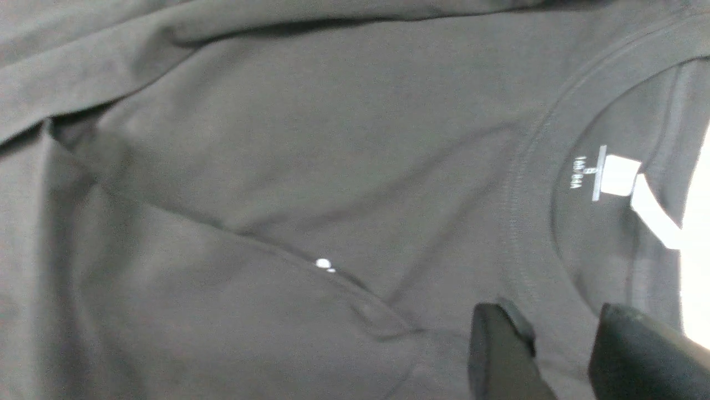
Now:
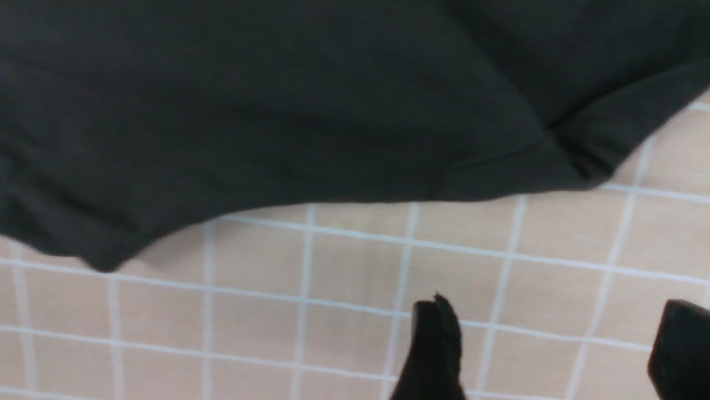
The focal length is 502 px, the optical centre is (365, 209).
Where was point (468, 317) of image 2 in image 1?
out of view
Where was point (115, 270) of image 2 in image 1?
out of view
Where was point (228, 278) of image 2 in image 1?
out of view
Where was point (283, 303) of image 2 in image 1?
out of view
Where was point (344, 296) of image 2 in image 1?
out of view
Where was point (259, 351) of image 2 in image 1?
out of view
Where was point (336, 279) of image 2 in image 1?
out of view
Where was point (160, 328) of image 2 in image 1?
out of view
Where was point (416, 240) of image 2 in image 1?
out of view
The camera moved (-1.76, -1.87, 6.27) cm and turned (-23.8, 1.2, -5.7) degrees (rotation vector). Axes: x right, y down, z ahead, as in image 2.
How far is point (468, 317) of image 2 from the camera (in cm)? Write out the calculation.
Match in image 1: out of view, so can't triangulate
Estimated depth: about 25.4 cm
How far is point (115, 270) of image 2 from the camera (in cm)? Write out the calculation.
Match in image 1: out of view, so can't triangulate
Estimated depth: about 24.8 cm
